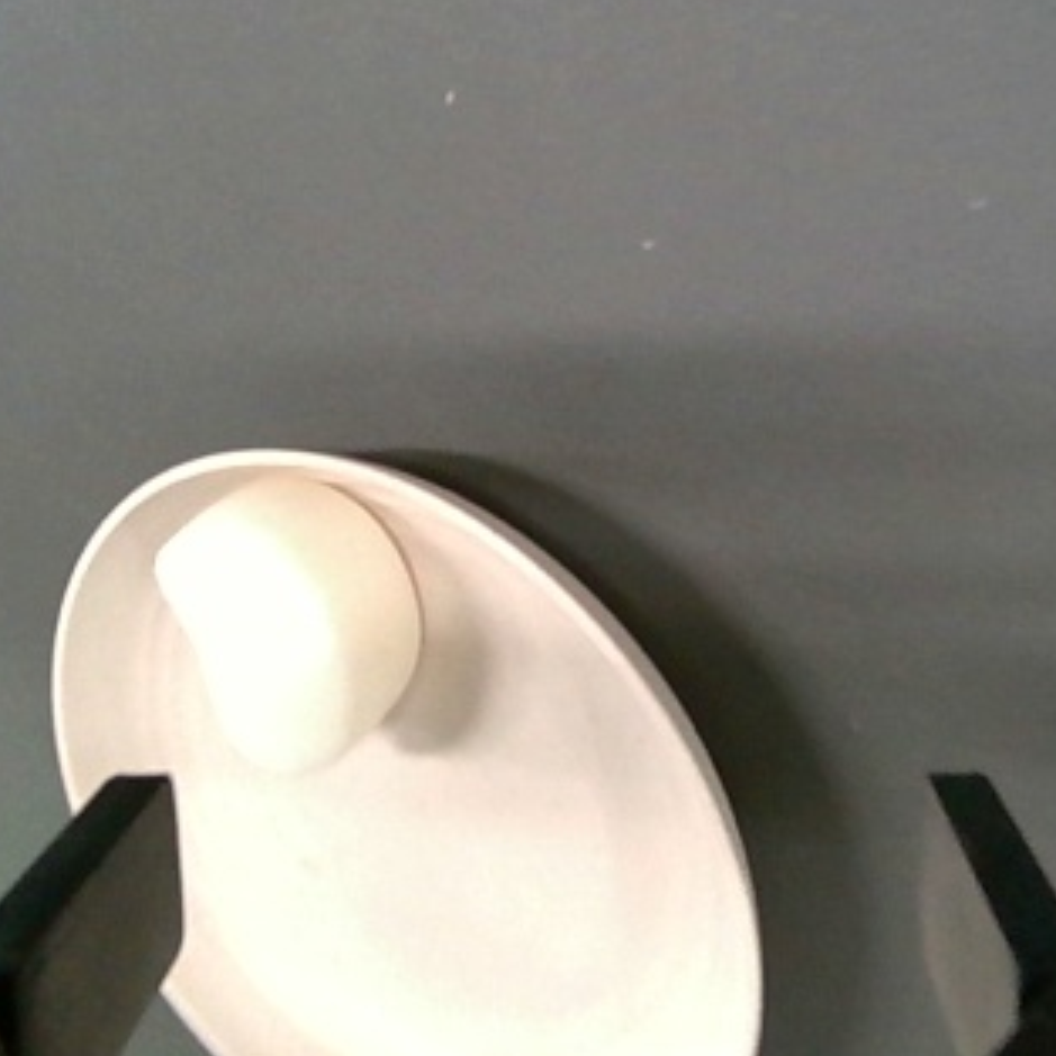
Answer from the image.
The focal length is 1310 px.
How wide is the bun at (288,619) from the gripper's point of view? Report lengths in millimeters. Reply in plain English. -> Edge to edge, the bun at (288,619) spans 50 millimeters.
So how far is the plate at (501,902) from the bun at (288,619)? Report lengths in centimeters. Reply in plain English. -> The distance from the plate at (501,902) to the bun at (288,619) is 9.7 centimeters.
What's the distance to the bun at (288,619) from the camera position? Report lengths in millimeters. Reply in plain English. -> The camera is separated from the bun at (288,619) by 282 millimeters.
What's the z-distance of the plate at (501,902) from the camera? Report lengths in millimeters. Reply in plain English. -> From where the picture was taken, the plate at (501,902) is about 321 millimeters away.
